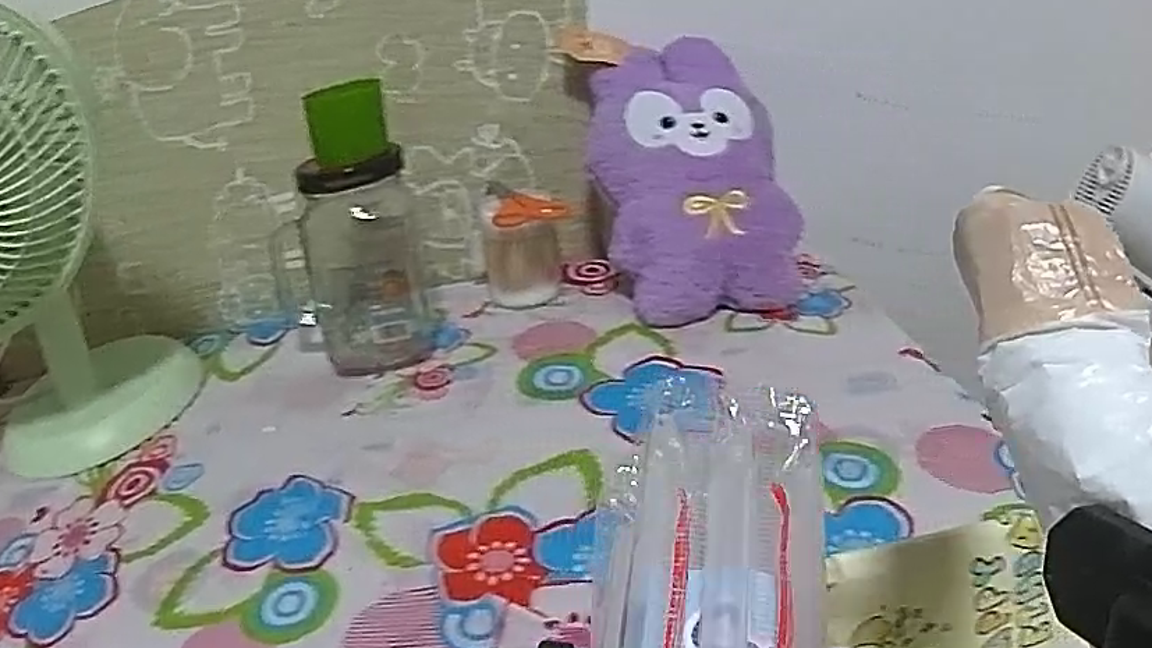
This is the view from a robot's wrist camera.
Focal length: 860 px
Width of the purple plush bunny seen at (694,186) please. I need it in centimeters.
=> 12.4 cm
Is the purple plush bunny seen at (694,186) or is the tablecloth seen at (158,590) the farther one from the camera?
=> The purple plush bunny
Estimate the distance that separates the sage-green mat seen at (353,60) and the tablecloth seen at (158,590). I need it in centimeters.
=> 40.5 cm
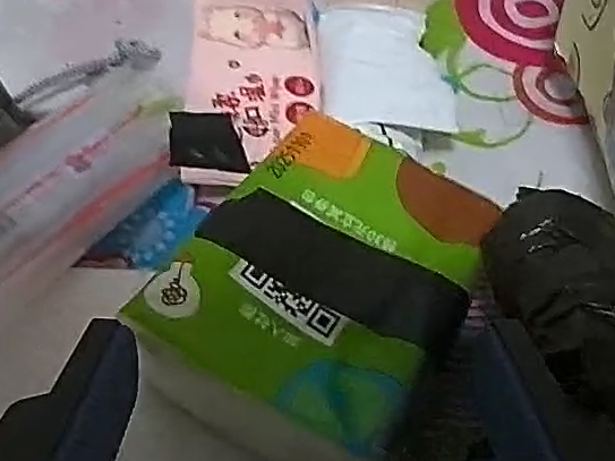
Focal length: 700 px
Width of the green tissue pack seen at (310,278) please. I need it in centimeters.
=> 5.2 cm
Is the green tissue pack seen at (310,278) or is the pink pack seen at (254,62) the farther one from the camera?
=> The pink pack
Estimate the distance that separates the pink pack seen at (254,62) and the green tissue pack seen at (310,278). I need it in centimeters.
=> 9.4 cm
